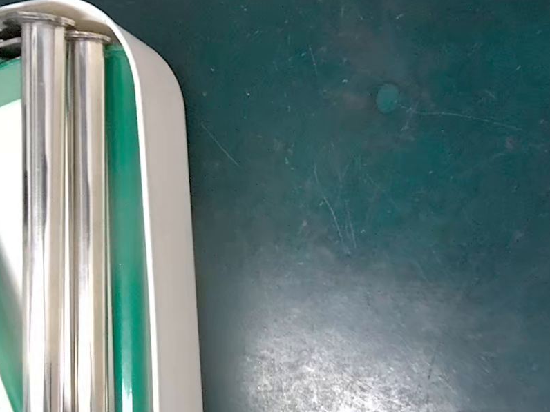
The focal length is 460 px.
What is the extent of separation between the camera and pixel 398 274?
28.0cm

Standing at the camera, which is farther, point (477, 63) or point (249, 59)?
point (249, 59)

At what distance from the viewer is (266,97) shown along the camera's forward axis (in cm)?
28.5

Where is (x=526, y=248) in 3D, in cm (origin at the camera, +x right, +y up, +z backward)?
(13.0, -2.0, -26.6)

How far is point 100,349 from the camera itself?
27.5 cm

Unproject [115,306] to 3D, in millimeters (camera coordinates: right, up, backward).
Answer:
(-98, -57, -276)

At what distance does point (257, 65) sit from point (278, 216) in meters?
0.09

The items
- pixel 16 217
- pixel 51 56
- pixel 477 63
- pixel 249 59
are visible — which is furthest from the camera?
pixel 16 217

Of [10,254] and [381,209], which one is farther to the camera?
[10,254]

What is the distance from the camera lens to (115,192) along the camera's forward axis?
26.5cm

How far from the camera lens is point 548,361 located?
0.882 ft

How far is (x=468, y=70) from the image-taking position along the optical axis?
0.868ft

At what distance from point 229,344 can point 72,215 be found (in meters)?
0.12

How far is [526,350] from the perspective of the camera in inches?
10.64

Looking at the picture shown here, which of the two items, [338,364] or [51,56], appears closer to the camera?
[51,56]

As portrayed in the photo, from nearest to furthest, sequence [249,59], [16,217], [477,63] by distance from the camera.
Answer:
1. [477,63]
2. [249,59]
3. [16,217]

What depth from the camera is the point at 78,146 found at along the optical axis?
252 mm

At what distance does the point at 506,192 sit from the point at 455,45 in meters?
0.08

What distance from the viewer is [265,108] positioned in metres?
0.29

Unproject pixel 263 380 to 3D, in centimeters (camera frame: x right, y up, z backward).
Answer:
(-0.9, -10.2, -30.0)

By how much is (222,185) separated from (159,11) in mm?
115

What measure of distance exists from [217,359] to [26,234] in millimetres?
140

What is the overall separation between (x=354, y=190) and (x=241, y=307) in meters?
0.10
